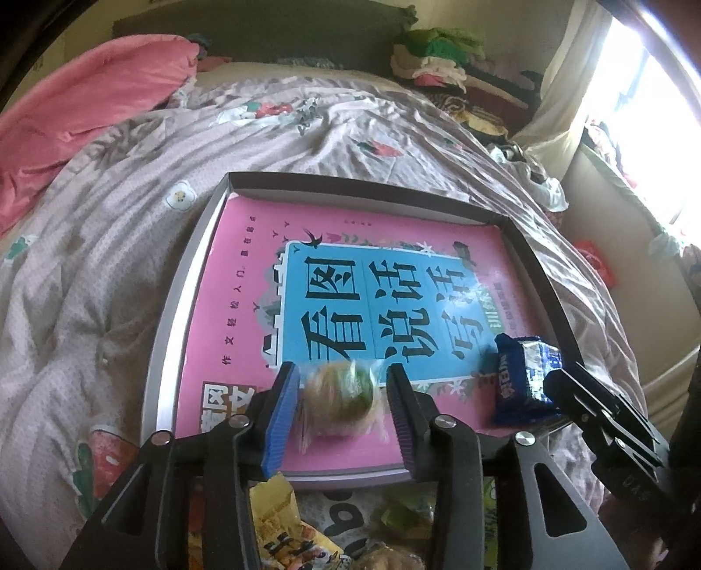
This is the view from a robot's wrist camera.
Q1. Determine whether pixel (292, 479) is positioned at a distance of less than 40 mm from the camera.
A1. no

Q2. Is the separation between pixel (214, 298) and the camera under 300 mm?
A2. yes

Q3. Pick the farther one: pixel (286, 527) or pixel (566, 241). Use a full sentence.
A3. Between pixel (286, 527) and pixel (566, 241), the more distant from the lens is pixel (566, 241).

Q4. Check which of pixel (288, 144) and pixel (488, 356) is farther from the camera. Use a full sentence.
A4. Given pixel (288, 144) and pixel (488, 356), the farther one from the lens is pixel (288, 144).

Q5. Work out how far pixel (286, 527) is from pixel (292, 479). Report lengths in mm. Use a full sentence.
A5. The straight-line distance between pixel (286, 527) and pixel (292, 479) is 34 mm.

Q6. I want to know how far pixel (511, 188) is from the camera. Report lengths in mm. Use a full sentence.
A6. From where the picture was taken, pixel (511, 188) is about 406 mm away.

